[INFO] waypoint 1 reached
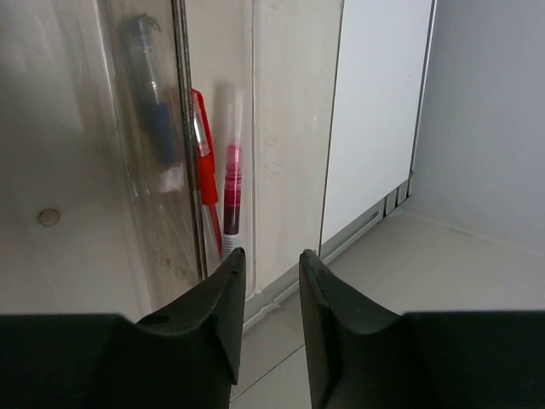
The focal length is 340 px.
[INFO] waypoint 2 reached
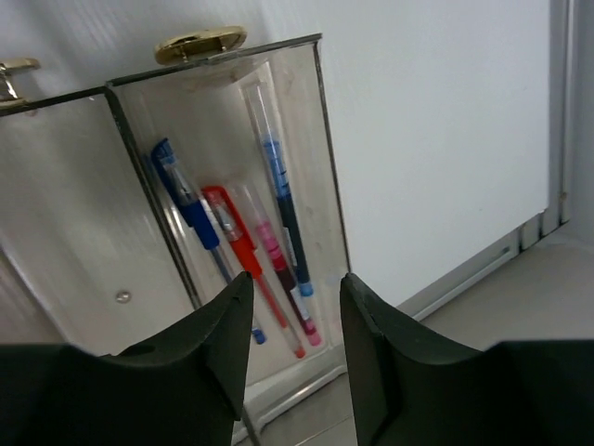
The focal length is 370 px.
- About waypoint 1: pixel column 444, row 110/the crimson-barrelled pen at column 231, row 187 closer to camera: the crimson-barrelled pen at column 231, row 187
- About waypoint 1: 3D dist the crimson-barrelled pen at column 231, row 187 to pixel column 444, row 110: 327 mm
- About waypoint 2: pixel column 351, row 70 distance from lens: 214 mm
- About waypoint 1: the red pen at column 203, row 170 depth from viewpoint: 185 mm
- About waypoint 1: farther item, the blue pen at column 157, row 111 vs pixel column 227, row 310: the blue pen at column 157, row 111
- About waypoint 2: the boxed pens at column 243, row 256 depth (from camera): 226 mm
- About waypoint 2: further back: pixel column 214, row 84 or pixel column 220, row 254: pixel column 220, row 254
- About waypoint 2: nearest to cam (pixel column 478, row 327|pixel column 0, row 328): pixel column 0, row 328
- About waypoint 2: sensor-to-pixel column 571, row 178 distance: 371 mm
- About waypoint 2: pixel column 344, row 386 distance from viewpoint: 326 mm
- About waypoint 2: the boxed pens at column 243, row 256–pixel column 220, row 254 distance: 14 mm
